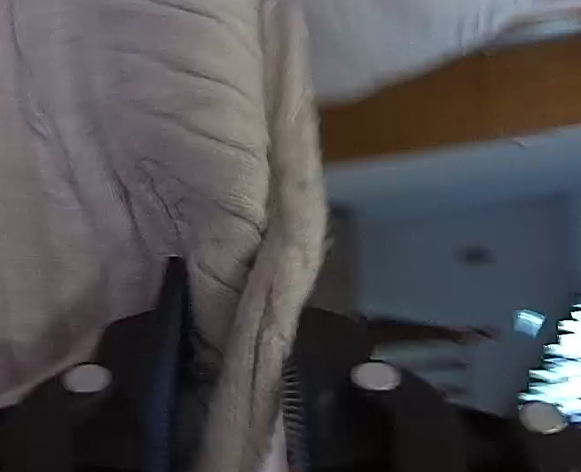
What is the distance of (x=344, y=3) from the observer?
0.704ft

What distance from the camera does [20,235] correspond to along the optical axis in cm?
13.0

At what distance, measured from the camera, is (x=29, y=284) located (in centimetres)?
13.0

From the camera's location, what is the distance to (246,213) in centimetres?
11.1

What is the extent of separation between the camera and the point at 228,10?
0.12m

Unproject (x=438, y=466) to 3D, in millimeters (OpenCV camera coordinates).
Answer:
(19, 30, 65)

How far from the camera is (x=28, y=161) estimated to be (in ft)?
0.44

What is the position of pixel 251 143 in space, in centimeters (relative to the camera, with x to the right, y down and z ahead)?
(-0.8, -2.0, 11.5)

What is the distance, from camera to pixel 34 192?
0.13 metres

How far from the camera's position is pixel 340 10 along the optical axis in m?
0.22

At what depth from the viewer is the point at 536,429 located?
0.235ft

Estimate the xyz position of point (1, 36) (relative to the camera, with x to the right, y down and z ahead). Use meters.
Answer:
(-0.079, -0.052, 0.127)
